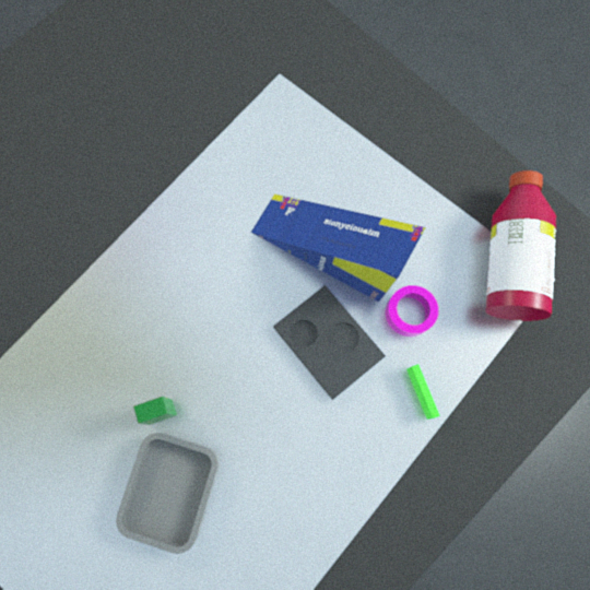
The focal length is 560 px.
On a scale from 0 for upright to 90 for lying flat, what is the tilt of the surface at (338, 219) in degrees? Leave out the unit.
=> 58
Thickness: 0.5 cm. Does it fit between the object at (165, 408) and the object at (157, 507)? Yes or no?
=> Yes
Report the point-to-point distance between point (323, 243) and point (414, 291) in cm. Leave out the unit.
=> 10.3
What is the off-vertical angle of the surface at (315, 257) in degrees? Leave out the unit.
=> 1
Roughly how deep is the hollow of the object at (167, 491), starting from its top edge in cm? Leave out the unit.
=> 1.3
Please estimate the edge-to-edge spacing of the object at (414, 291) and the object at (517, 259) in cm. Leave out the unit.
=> 4.4
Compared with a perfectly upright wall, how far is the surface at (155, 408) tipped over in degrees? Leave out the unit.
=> 90
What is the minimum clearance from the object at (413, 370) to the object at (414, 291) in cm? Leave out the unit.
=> 2.9
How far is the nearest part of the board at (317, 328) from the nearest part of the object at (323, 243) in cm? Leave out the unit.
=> 1.4
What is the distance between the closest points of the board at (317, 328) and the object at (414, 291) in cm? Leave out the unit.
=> 2.5
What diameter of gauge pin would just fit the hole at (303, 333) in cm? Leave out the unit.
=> 2.7
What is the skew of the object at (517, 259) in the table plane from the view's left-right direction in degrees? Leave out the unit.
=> 81
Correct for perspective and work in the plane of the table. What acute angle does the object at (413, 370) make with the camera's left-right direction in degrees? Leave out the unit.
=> 70
